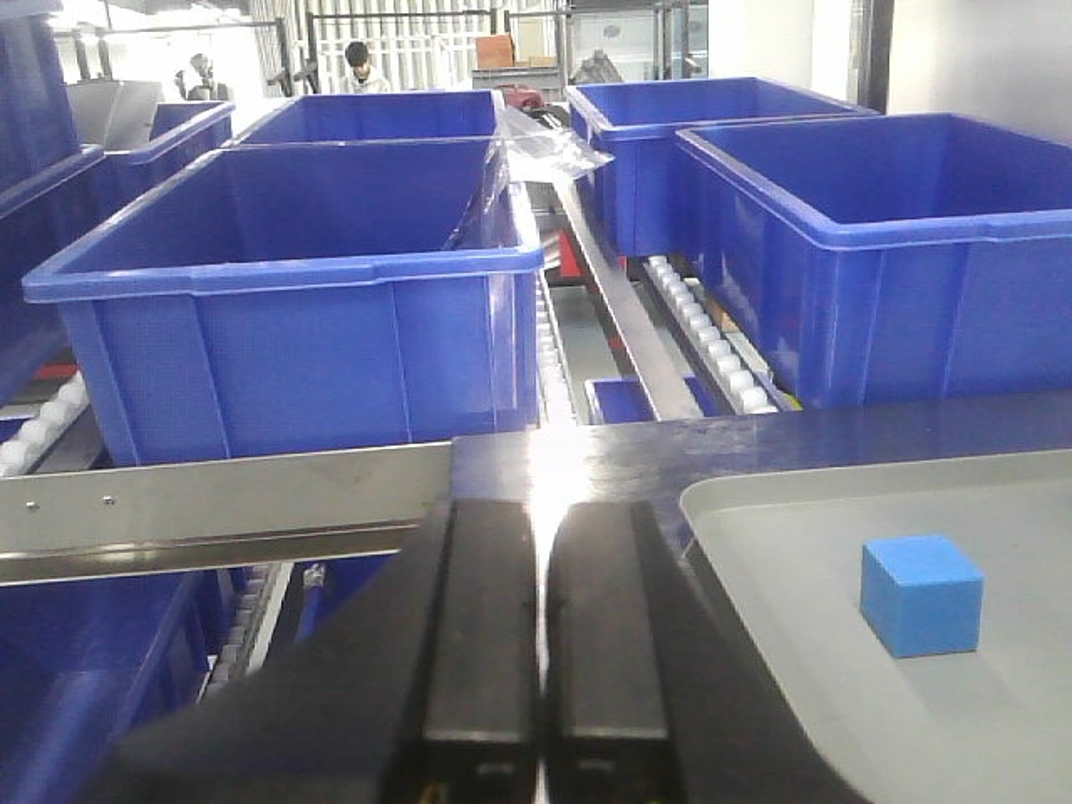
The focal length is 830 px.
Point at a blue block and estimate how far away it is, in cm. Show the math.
Pixel: (922, 590)
Edges: (922, 536), (922, 654)
Size in the image = 654 - 536 = 118 px
Actual size: about 4.2 cm
Depth = focal length * actual size / size in the image = 830 * 4.2 / 118 = 29.5 cm
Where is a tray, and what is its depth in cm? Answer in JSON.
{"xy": [958, 727], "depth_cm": 31.5}
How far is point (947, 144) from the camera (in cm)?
94.2
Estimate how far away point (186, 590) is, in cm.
117.4
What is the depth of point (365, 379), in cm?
62.1
